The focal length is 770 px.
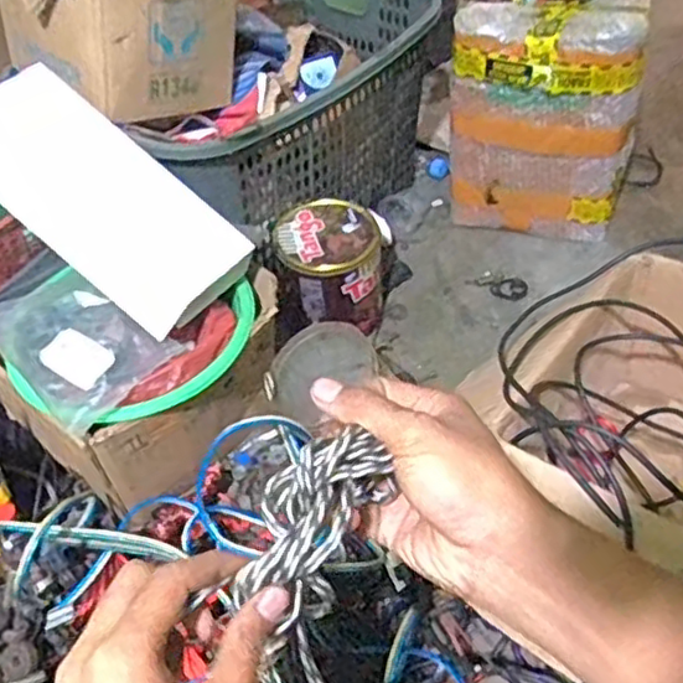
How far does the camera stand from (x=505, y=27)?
1.001 m

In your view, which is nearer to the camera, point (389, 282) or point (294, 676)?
point (294, 676)

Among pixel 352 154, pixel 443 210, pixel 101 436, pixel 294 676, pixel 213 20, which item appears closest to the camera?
pixel 294 676

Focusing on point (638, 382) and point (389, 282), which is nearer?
point (638, 382)

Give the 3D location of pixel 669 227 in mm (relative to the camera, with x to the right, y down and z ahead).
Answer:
(504, -175, 1166)

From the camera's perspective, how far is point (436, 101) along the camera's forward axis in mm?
1466

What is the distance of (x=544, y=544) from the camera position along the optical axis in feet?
1.105

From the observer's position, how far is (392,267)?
117.5 centimetres

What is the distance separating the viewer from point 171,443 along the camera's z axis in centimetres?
87.9

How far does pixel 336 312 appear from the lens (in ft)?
3.423

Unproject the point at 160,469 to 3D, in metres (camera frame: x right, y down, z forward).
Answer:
(-0.207, 0.147, 0.893)

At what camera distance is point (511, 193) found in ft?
3.811

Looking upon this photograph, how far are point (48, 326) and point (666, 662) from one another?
0.725 m

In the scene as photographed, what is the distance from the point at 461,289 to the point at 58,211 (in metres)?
0.577

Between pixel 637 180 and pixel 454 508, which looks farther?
pixel 637 180

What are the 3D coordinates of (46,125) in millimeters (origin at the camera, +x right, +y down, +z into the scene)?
(-328, -240, 880)

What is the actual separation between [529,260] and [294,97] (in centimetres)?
42.6

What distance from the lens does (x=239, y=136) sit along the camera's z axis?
36.65 inches

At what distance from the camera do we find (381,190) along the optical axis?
1.219 meters

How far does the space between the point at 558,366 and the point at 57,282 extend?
22.28 inches

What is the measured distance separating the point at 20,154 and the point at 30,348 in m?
0.215

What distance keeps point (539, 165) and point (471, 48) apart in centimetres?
19.0

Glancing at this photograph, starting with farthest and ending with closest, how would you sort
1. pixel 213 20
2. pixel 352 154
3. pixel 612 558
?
pixel 352 154
pixel 213 20
pixel 612 558
